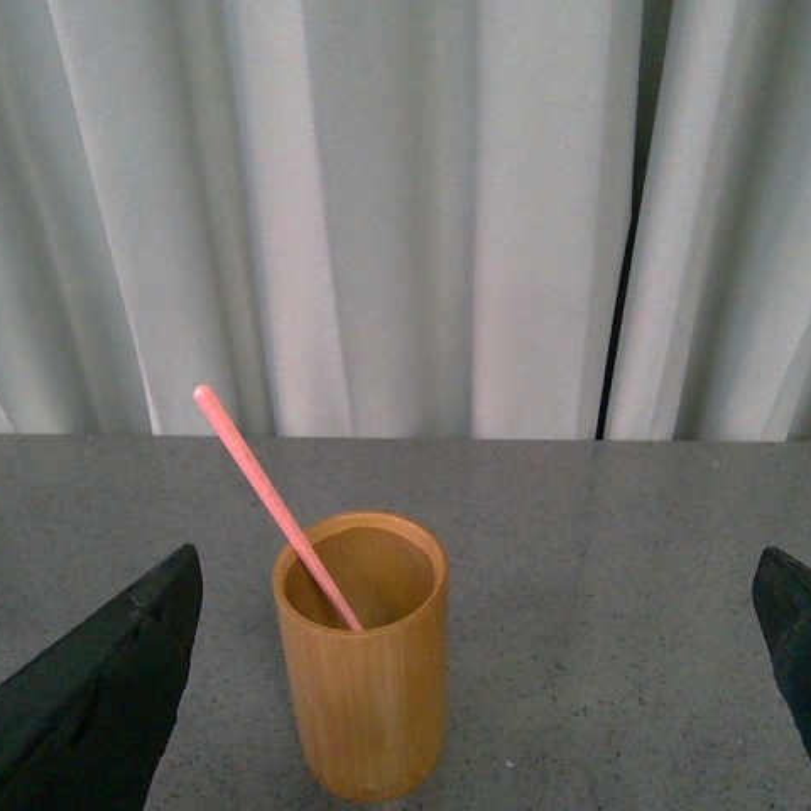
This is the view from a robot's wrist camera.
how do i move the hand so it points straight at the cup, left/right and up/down The planar move that aligns the end effector with the cup is 3 cm left and 18 cm down.
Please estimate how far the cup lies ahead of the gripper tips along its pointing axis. Only counting the approach direction, the cup is forward of the fingertip plane by 12 cm.
